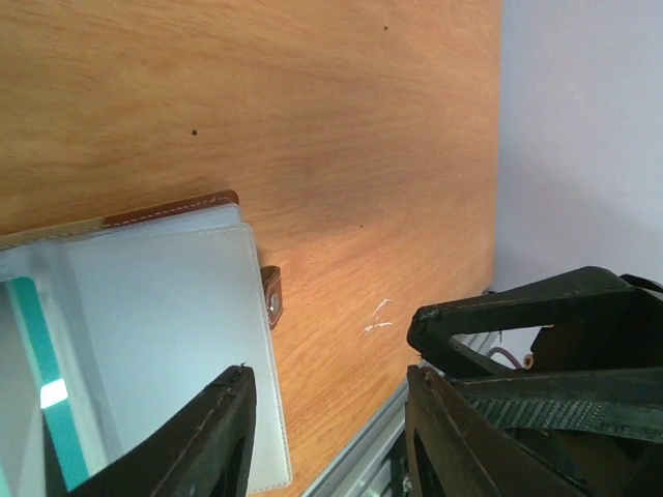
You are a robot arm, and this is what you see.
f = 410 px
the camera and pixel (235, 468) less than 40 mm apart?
No.
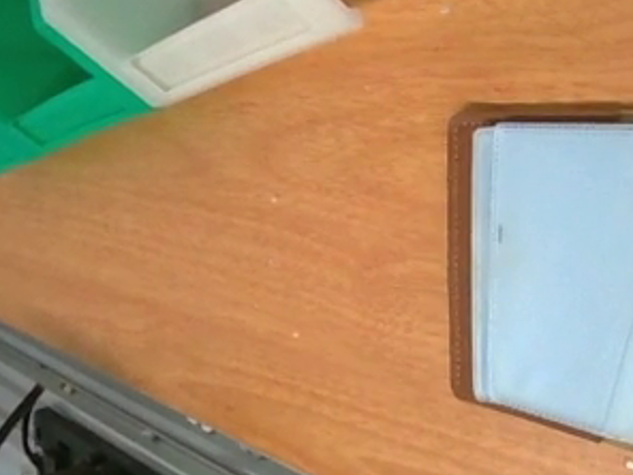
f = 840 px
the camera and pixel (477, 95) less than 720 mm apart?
Yes.
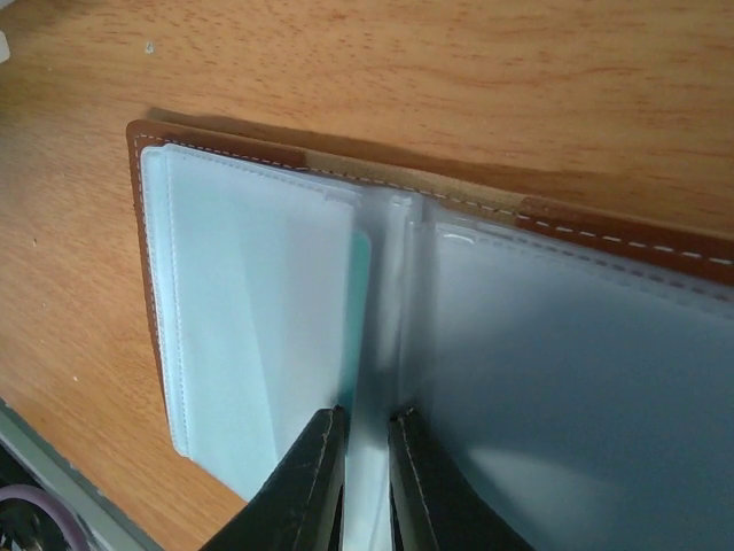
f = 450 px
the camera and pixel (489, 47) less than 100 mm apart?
Yes.
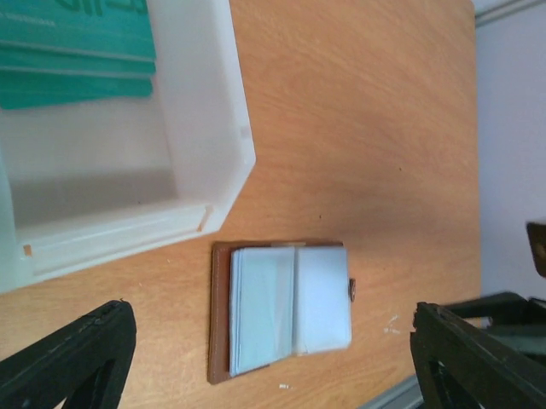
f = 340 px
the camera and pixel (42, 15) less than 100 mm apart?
No.
